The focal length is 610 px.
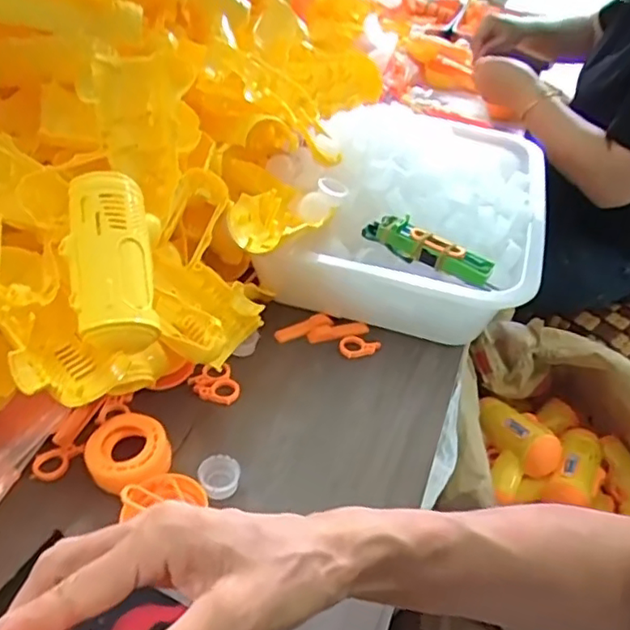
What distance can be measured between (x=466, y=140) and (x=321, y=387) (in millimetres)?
412

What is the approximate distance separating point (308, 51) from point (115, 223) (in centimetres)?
47.2

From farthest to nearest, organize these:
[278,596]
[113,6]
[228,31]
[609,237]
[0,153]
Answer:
[609,237], [228,31], [113,6], [0,153], [278,596]

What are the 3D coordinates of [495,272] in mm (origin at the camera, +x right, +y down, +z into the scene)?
(172, -40, 575)

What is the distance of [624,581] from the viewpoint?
311 millimetres

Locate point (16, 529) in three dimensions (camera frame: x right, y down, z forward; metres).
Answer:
(-0.206, 0.148, 0.419)

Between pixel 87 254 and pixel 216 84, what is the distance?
25.2cm

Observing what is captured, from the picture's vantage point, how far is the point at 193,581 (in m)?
0.24

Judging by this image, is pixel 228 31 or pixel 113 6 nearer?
pixel 113 6

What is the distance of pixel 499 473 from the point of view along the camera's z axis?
762mm

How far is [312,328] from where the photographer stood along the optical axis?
585 mm

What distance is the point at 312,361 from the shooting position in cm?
56.7

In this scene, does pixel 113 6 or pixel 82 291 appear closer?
pixel 82 291

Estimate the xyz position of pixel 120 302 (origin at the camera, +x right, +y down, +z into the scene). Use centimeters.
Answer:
(-13.0, -0.8, 40.6)

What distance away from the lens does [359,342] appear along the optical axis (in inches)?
22.80

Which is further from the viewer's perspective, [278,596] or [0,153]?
[0,153]

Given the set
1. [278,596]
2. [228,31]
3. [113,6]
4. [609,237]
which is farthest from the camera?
[609,237]

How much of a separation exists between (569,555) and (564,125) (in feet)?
2.21

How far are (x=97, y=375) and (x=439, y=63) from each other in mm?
935

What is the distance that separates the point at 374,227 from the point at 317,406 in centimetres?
17.9

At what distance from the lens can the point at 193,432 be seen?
0.49 m

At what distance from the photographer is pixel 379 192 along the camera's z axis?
1.968ft

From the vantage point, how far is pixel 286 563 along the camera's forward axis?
0.24 m
